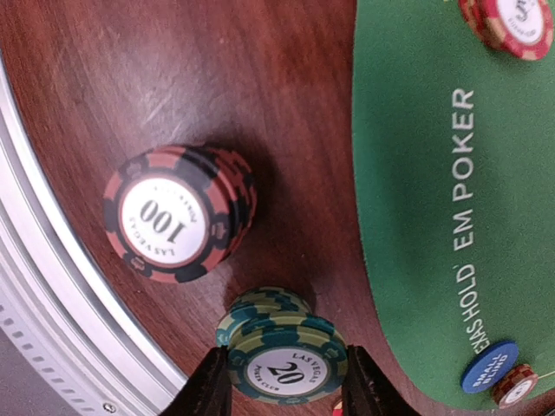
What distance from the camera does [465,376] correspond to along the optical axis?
143mm

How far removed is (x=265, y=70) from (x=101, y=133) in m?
0.070

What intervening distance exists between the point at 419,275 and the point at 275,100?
0.097 metres

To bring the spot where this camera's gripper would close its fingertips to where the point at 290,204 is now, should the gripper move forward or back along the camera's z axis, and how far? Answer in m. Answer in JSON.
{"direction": "forward", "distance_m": 0.020}

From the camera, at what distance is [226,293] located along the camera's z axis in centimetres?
12.4

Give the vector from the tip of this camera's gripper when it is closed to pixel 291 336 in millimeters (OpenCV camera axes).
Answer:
(1, -18, -15)

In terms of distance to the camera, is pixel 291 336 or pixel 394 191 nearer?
pixel 291 336

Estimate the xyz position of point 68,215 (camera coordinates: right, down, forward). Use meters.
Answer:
(-0.099, 0.004, 0.112)

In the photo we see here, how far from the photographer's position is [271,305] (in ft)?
0.354

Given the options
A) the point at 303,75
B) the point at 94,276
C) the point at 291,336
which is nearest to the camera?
the point at 291,336

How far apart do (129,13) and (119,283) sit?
4.69 inches

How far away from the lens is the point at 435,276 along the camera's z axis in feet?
0.399

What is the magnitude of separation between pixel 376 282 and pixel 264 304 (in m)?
0.050

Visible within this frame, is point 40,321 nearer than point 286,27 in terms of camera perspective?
No

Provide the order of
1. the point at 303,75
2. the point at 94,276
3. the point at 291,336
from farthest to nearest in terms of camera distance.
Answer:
the point at 94,276 → the point at 303,75 → the point at 291,336

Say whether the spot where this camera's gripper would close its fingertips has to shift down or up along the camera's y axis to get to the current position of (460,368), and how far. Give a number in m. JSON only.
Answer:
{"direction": "down", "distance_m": 0.050}

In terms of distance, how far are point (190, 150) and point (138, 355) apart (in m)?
0.128

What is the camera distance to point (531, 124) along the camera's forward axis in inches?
3.94

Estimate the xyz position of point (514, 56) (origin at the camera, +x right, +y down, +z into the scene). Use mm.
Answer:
(104, -67, 91)

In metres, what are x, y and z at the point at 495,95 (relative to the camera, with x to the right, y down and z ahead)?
(0.092, -0.047, 0.097)

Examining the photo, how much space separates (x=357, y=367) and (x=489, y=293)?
0.105 metres

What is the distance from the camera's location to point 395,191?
109mm

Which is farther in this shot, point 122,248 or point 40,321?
point 40,321

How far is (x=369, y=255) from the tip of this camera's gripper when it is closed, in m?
0.055

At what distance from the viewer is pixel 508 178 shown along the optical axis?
10.8cm

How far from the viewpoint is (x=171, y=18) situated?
90 millimetres

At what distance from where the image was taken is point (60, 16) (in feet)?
0.277
